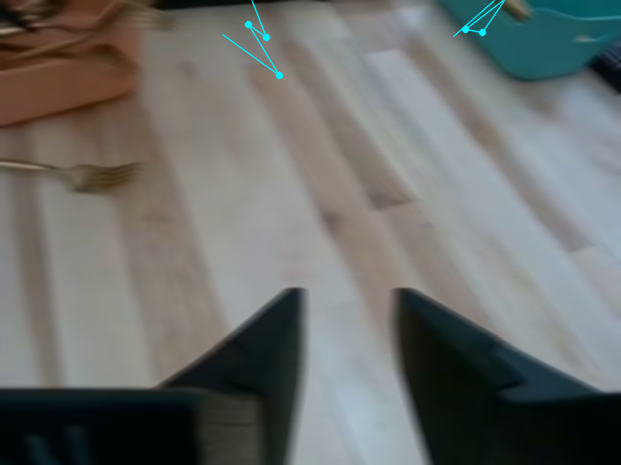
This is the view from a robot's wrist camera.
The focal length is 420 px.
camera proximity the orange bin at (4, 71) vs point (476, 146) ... The orange bin at (4, 71)
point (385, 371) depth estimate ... 257 mm
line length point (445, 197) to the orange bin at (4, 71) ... 330 mm
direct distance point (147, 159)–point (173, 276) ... 102 mm
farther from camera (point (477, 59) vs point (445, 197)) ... Point (477, 59)
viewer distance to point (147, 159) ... 319 mm
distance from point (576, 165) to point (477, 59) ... 162 mm
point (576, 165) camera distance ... 391 mm
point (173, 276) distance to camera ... 270 mm
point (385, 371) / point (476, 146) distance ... 234 mm
